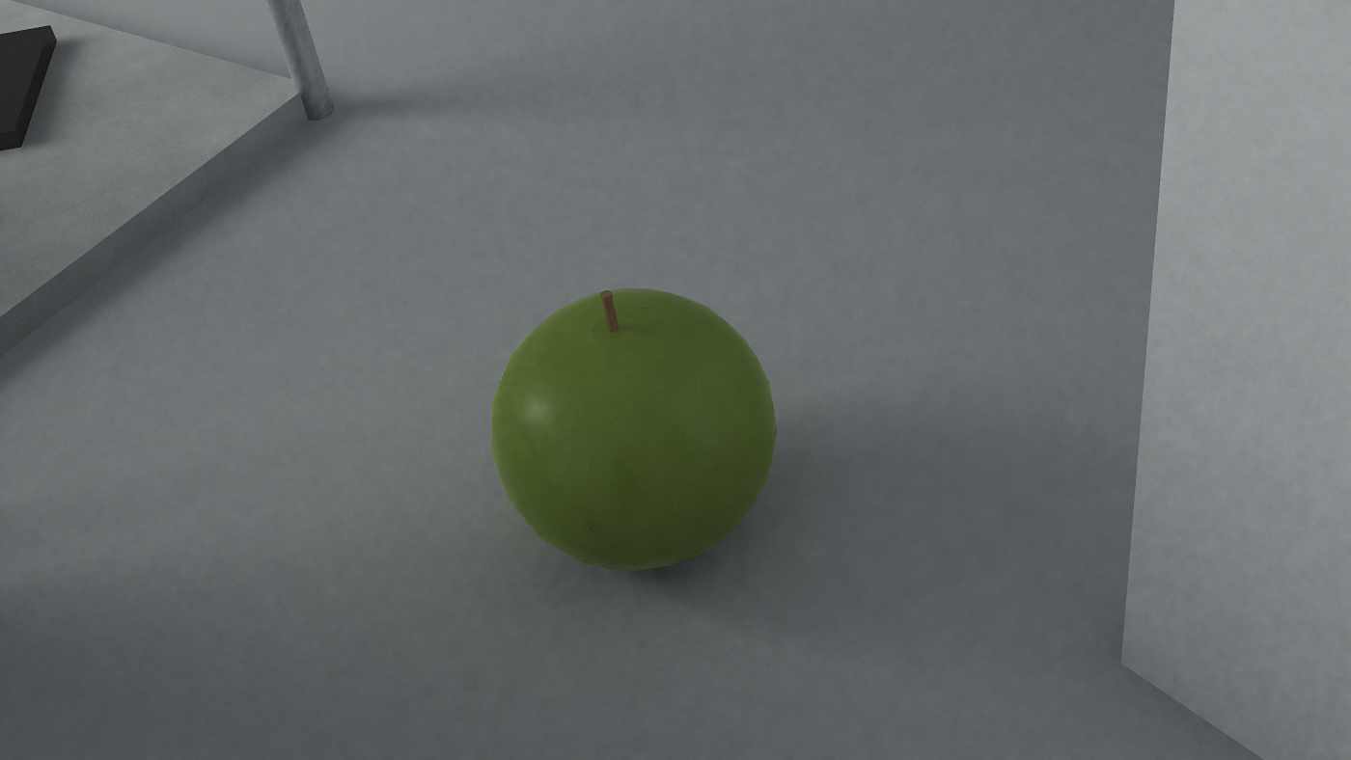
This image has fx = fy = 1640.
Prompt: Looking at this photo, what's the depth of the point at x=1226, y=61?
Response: Around 24.9 centimeters.

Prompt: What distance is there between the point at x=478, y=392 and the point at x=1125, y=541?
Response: Straight line: 17.7 centimeters.

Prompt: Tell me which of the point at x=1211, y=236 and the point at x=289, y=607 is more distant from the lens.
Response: The point at x=289, y=607 is deeper.

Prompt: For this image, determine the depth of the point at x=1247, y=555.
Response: It's 30.6 centimeters away.

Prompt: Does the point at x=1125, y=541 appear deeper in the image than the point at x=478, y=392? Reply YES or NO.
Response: NO

